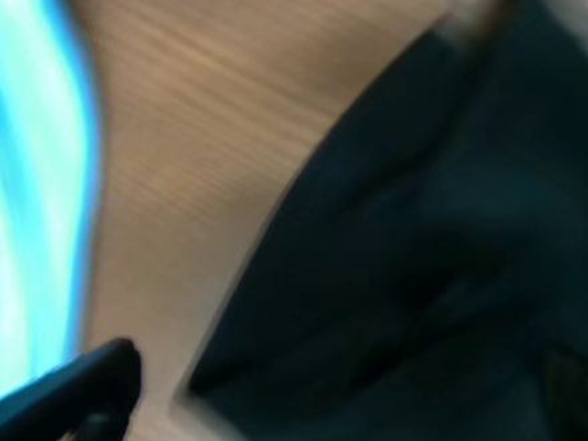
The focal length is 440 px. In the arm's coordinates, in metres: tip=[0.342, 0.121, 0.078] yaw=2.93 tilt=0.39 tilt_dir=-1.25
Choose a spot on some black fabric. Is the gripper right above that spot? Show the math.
Black fabric: pixel (471, 247)
Where the gripper would land: (381, 270)
Error right in the picture: about 0.034 m
Error up in the picture: about 0.010 m
Picture right, in the arm's axes = (cos(yaw), sin(yaw)) = (cos(2.93), sin(2.93)) = (-0.978, 0.210)
Picture up, in the arm's axes = (-sin(yaw), cos(yaw)) = (-0.210, -0.978)
Move = error right * picture right + error up * picture up = 0.034 * (-0.978, 0.210) + 0.010 * (-0.210, -0.978) = (-0.035, -0.003) m
Goal = tip + move = (0.342, 0.121) + (-0.035, -0.003) = (0.307, 0.118) m
Distance to move = sqrt((-0.035)^2 + (-0.003)^2) = 0.035 m
Lined up (within 0.02 m)? 0.035 >= 0.02, so no
